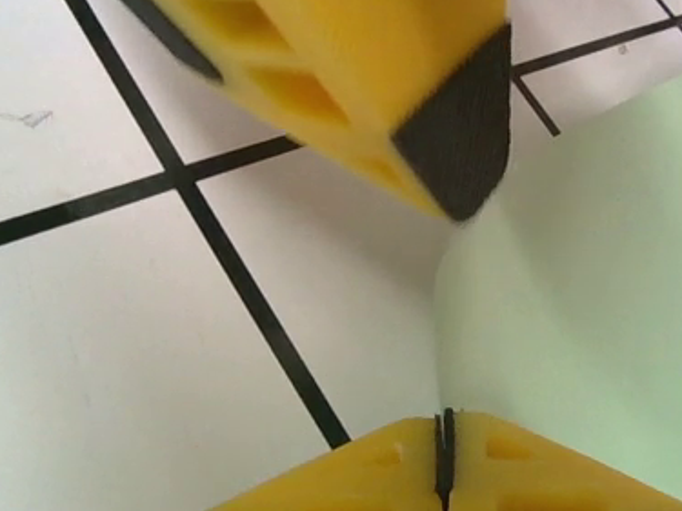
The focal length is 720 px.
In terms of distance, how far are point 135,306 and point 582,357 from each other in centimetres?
9.3

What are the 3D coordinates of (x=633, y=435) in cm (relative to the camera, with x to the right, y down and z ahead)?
(6.3, 3.9, 15.0)

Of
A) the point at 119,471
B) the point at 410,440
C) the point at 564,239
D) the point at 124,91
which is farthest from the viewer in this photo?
the point at 564,239

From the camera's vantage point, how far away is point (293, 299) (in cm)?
13.3

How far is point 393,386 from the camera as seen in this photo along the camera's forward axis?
133 millimetres

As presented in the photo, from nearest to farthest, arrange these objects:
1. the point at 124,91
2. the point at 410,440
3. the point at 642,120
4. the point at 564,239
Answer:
the point at 410,440
the point at 124,91
the point at 564,239
the point at 642,120

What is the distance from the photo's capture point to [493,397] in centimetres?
14.1

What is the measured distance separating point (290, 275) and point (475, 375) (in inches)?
1.63

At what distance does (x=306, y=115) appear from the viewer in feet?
0.283

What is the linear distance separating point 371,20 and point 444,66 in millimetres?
16

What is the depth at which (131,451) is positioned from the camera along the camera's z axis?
11.2 centimetres

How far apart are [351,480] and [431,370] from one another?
6.4 centimetres

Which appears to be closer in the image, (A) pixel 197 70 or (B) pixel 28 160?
(A) pixel 197 70

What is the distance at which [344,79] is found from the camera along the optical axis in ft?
0.235

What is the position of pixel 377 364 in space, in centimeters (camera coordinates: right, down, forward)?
(0.7, 2.0, 13.4)

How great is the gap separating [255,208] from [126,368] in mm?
38

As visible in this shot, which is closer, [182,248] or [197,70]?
[197,70]

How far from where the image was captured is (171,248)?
0.129m

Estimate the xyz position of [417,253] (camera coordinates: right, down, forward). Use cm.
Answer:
(1.6, 0.0, 14.9)

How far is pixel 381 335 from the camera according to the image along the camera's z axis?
137mm

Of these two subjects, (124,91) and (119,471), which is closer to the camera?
(119,471)

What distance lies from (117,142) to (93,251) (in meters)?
0.022

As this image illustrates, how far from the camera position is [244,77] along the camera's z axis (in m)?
0.084
